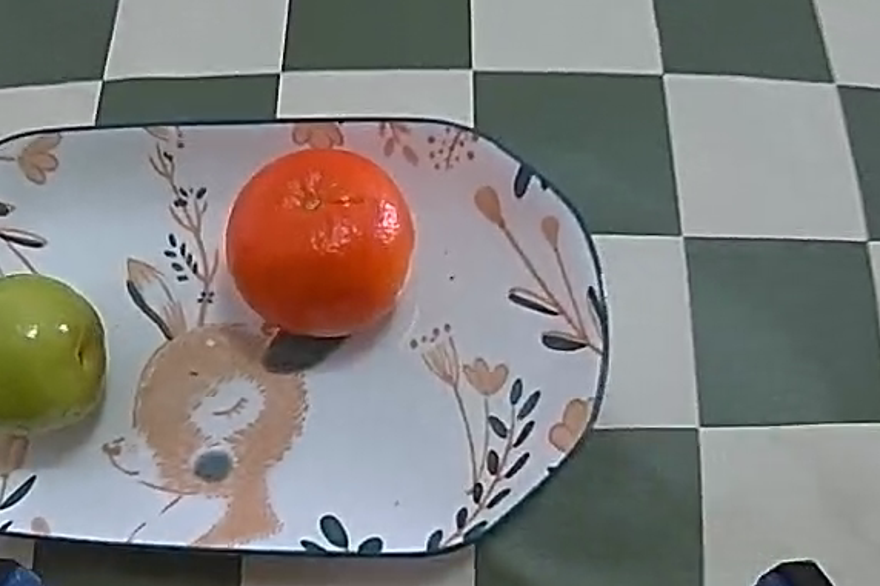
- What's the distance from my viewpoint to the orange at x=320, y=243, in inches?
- I'd estimate 11.9 inches.
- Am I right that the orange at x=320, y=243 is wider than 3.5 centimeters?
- yep
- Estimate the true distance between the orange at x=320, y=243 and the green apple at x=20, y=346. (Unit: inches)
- Around 4.1 inches.
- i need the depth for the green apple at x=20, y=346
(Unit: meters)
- It's roughly 0.296 meters from the lens.
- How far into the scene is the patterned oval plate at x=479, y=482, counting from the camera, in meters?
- It's roughly 0.310 meters from the lens.
